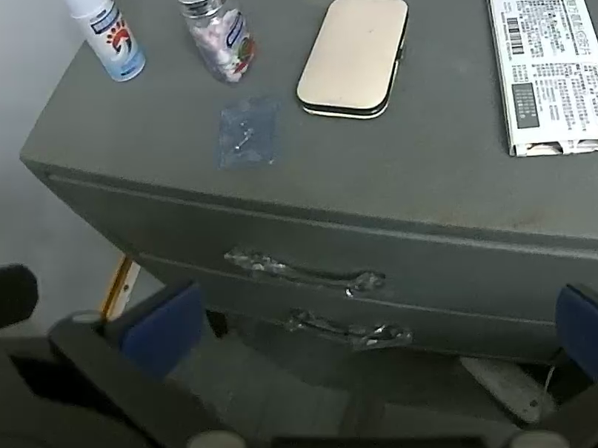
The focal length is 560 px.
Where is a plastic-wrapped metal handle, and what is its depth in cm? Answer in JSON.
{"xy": [249, 261], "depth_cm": 42.1}
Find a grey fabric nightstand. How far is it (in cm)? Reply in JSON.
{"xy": [471, 238], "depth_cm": 32.2}
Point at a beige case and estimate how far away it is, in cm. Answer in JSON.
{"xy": [348, 78], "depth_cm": 36.2}
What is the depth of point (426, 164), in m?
0.335
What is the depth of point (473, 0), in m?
0.408
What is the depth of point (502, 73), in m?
0.353
